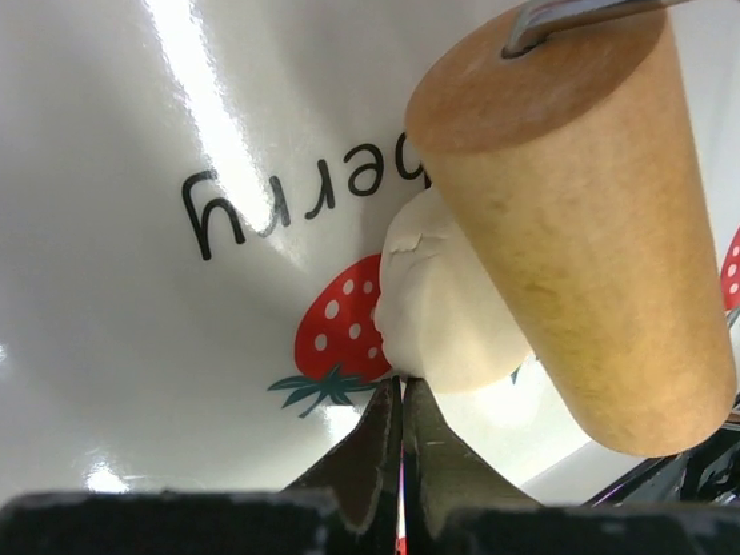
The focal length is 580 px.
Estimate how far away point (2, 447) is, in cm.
10.4
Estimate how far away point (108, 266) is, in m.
0.10
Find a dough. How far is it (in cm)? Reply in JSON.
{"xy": [454, 342], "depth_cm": 13.9}
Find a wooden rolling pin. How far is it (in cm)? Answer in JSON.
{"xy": [552, 131], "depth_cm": 7.2}
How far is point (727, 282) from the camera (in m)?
0.23
